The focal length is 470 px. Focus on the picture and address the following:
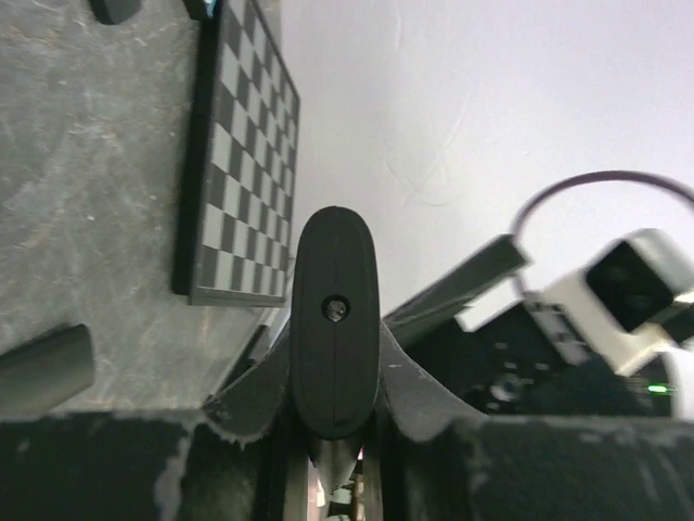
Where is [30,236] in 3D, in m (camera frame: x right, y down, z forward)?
(-0.158, -0.012, 0.231)

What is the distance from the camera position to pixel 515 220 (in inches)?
29.61

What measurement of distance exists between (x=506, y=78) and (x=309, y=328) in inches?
27.63

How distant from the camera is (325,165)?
0.75 m

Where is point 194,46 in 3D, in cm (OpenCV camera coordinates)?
(-12.9, -18.2, 39.4)

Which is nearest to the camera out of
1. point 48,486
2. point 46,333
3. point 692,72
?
point 48,486

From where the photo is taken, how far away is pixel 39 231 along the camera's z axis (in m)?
0.24

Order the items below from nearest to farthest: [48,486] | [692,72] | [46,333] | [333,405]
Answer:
1. [48,486]
2. [333,405]
3. [46,333]
4. [692,72]

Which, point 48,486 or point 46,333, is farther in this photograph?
point 46,333

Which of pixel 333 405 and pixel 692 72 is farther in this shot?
pixel 692 72

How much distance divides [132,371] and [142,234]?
98mm

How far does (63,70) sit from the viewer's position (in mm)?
247

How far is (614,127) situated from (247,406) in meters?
0.76

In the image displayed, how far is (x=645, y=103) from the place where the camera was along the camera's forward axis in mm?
666

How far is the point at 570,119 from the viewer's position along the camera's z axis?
68.7cm

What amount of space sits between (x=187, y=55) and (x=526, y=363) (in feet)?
1.13

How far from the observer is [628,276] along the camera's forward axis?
9.42 inches

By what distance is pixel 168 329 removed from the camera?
0.38 m

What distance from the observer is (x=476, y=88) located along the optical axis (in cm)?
68.6

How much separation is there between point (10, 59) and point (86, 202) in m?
0.08

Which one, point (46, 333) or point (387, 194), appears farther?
point (387, 194)

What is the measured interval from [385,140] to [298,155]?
0.14 m

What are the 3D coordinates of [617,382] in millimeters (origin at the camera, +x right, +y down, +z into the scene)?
(135, 61, 233)
